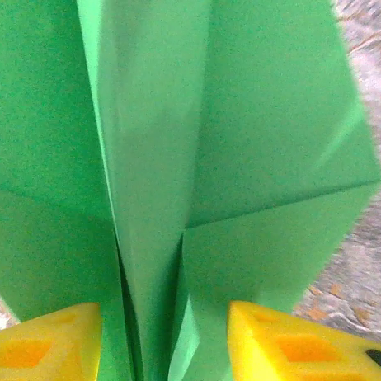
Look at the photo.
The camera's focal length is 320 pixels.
the pointed green paper plane at x=154, y=164 distance from lens - 83 mm
horizontal and vertical TCP correction for the pointed green paper plane at x=154, y=164 - left: 2 mm, up: 44 mm
